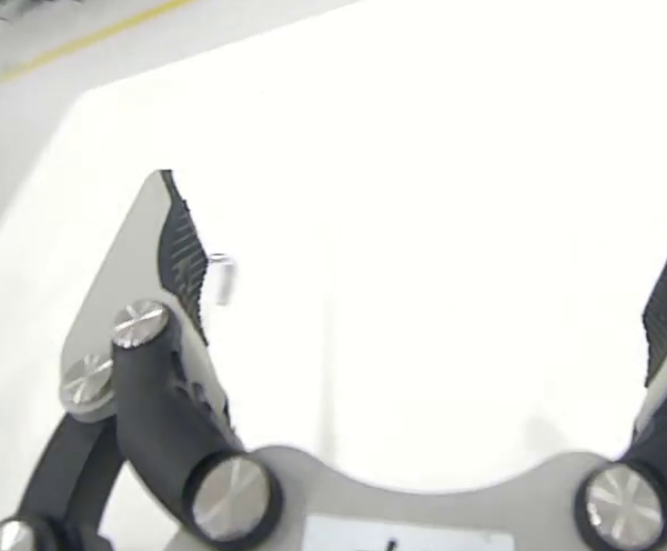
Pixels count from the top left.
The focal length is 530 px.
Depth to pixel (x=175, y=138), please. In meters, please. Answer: About 0.557 m from the camera.
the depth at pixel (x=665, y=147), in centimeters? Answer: 24.7 cm from the camera.
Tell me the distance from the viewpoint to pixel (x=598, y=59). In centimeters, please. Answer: The depth is 28.6 cm.
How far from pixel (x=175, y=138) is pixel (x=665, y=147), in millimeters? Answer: The distance is about 464 mm.
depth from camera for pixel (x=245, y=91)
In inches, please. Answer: I'd say 20.2 in.
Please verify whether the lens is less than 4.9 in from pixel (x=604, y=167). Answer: no
